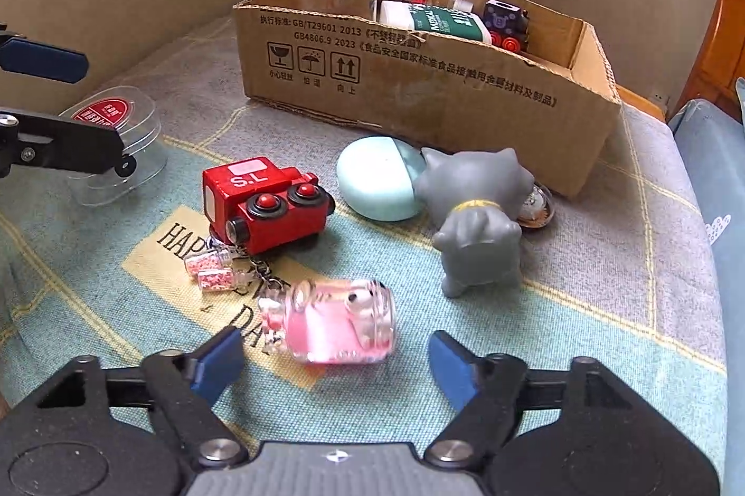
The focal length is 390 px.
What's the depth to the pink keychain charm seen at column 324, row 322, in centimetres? 12.9 centimetres
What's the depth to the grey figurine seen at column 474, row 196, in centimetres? 16.6 centimetres
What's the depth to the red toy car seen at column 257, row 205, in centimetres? 16.6 centimetres
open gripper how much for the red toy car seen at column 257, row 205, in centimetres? 5.8 centimetres
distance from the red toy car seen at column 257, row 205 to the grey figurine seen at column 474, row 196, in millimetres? 95 millimetres
